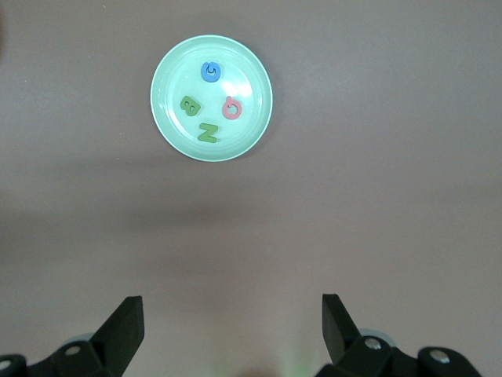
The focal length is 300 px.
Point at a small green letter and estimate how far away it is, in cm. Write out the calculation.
Position in the image: (190, 106)
Edges: (182, 100), (197, 112)
Apparent size = sqrt((197 - 182)^2 + (112 - 100)^2) = 19 px
Actual size ≈ 3.2 cm
Distance from the camera = focal length * actual size / apparent size = 300 * 3.2 / 19 = 50.5 cm
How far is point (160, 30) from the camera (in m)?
0.487
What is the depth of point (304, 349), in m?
0.632
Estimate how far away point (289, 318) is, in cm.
61.4
